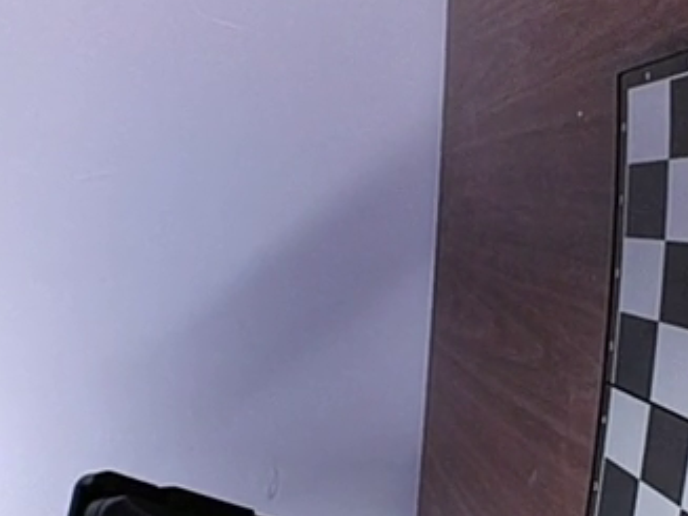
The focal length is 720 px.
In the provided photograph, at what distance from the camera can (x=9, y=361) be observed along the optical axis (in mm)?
648

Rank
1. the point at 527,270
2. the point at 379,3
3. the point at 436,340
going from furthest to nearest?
1. the point at 379,3
2. the point at 436,340
3. the point at 527,270

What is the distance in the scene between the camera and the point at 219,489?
2.255 feet

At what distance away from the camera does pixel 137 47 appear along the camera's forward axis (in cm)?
65.3

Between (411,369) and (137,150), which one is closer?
(137,150)

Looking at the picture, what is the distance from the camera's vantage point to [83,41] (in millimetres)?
645

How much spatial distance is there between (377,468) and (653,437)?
0.482 metres

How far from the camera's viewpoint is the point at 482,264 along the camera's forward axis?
1.700 ft

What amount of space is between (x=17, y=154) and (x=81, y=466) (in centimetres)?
31.4

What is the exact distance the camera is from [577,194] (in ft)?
1.208

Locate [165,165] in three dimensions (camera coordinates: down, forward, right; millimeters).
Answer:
(-90, 663, -169)

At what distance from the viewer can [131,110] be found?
0.655 meters

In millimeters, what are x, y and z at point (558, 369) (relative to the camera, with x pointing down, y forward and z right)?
(61, 382, 119)

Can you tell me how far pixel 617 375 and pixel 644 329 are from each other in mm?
31

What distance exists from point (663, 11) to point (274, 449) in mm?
550

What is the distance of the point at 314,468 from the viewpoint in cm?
69.8

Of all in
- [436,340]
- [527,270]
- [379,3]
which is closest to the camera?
[527,270]

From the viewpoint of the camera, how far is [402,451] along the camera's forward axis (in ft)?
2.325

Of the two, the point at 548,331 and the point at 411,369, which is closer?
the point at 548,331

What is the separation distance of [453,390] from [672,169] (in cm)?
35.5

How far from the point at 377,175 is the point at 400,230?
5.7 cm

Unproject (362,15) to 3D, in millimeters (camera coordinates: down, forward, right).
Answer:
(-239, 679, 17)
